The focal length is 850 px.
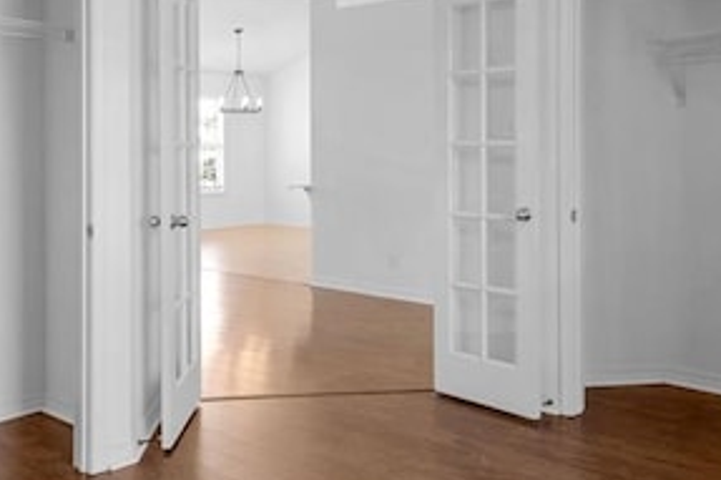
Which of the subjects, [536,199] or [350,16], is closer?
[536,199]

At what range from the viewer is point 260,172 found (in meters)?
13.4

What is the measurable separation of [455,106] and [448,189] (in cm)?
42

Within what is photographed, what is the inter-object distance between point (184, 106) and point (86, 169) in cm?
65

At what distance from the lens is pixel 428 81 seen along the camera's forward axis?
695 centimetres

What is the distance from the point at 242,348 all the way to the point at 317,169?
2780mm

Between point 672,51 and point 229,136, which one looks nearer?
point 672,51

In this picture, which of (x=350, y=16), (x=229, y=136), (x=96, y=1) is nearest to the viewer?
(x=96, y=1)

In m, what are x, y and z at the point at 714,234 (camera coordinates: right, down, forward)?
(1.89, -0.03, 4.40)

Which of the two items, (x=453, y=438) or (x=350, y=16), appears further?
(x=350, y=16)

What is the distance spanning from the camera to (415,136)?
710cm

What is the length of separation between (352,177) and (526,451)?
14.2 ft

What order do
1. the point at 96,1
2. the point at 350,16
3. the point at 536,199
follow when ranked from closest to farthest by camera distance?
the point at 96,1 < the point at 536,199 < the point at 350,16

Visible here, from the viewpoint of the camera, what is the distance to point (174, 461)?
3.54m

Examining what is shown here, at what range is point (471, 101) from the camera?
4.18 m

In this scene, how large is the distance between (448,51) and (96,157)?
178 cm

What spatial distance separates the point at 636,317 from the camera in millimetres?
4549

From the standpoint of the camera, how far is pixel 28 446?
3.76 meters

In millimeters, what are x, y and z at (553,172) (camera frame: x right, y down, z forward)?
(921, -325, 3939)

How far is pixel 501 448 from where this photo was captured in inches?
142

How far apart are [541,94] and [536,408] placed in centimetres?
146

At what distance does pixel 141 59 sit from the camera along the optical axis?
3576 millimetres

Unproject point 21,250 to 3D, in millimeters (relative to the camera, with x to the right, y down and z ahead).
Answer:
(-1561, 33, 4089)
